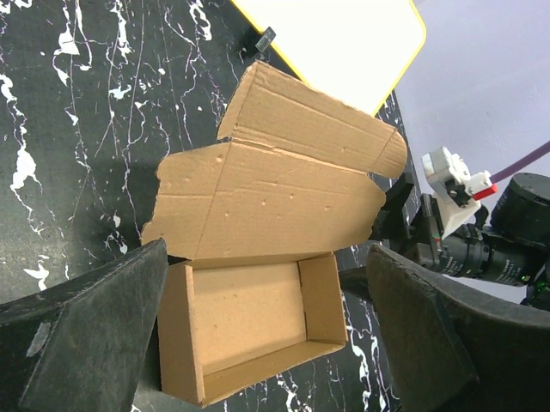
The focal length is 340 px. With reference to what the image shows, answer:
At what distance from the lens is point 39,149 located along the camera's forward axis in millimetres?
230

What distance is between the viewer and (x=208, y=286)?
299 millimetres

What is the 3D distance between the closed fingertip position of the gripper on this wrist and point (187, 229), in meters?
0.09

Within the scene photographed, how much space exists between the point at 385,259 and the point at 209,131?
10.30 inches

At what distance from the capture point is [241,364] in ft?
0.99

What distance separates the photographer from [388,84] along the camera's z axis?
51.6cm

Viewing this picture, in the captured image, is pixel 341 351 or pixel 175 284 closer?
pixel 175 284

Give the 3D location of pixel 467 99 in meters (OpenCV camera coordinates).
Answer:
(0.426, -0.234, 0.713)

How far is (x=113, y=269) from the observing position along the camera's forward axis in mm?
105

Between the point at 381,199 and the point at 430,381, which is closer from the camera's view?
the point at 430,381

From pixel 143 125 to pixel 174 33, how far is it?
0.386 ft

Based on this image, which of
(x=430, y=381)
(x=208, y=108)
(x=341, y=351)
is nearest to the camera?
(x=430, y=381)

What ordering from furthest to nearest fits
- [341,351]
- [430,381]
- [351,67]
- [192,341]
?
1. [351,67]
2. [341,351]
3. [192,341]
4. [430,381]

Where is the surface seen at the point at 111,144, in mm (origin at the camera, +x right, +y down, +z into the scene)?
(-126, -51, 268)

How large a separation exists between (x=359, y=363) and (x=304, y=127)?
33.5cm

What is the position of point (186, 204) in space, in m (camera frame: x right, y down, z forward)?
(-0.052, -0.002, 0.212)

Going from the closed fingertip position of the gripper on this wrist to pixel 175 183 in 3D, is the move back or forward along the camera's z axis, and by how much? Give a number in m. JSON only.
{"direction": "forward", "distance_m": 0.051}

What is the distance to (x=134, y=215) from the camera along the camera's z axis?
0.27 meters

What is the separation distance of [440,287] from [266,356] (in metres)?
0.26

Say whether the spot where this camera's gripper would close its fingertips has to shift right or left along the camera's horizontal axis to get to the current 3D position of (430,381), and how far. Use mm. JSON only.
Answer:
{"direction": "right", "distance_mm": 45}

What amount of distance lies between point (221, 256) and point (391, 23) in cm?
43.5

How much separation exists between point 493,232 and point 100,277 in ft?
1.25

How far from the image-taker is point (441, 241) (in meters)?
0.33

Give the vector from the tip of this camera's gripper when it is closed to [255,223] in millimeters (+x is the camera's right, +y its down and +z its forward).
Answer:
(-9, -7, 117)

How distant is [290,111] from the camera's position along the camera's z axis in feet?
0.76

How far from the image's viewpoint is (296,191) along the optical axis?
28.1cm
